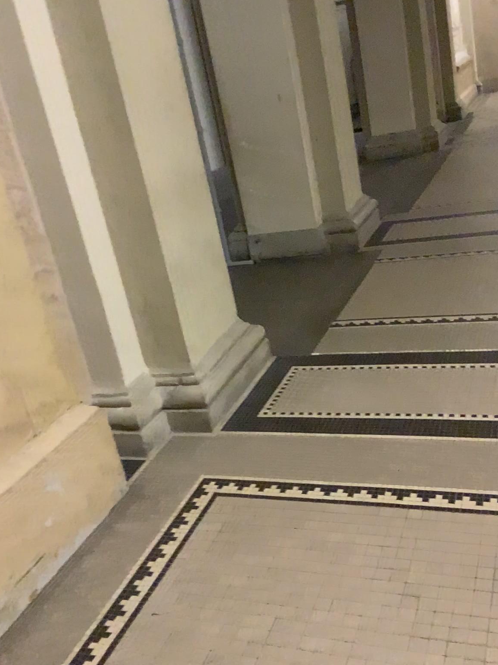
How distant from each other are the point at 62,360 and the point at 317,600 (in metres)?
1.15

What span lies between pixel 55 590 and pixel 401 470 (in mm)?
1169

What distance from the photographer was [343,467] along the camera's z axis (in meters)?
2.44

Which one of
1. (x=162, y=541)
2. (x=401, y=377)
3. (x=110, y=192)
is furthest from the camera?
(x=401, y=377)

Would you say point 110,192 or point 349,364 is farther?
point 349,364

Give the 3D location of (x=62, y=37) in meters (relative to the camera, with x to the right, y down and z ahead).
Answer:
(-0.68, -1.08, 2.49)

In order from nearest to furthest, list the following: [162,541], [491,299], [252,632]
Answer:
[252,632]
[162,541]
[491,299]

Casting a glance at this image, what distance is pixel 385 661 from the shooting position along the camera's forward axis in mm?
1630

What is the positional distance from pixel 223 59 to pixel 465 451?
3.52m

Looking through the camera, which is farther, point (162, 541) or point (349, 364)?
point (349, 364)

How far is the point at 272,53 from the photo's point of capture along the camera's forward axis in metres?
4.67

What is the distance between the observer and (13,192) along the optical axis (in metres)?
2.11

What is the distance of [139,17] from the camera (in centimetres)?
254

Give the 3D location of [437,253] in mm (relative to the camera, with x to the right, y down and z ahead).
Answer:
(1266, -528, 4589)

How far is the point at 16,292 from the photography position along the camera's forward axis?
6.97 ft

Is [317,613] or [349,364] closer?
[317,613]

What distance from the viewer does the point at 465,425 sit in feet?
8.22

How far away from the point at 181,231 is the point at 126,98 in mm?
589

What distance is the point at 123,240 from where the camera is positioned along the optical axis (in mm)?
2758

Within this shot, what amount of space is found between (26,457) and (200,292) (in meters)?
1.17

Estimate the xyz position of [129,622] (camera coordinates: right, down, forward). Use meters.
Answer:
(-0.33, 0.79, 1.91)

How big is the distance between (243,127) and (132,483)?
10.3 ft

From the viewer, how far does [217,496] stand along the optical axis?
2.42 meters
